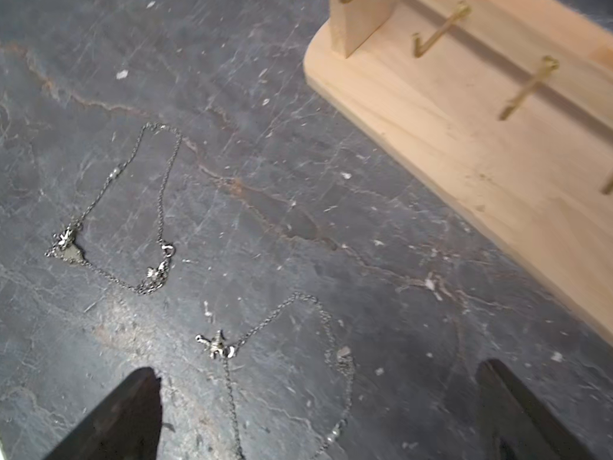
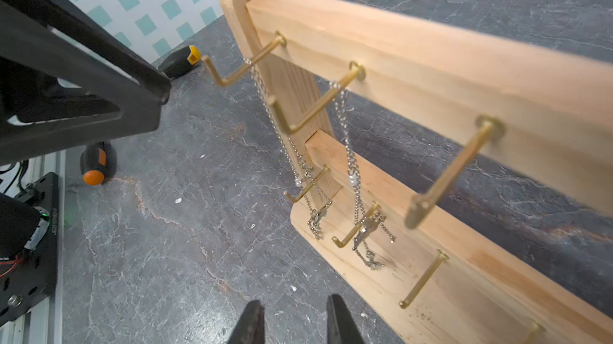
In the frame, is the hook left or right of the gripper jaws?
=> right
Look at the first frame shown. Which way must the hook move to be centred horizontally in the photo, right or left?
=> left
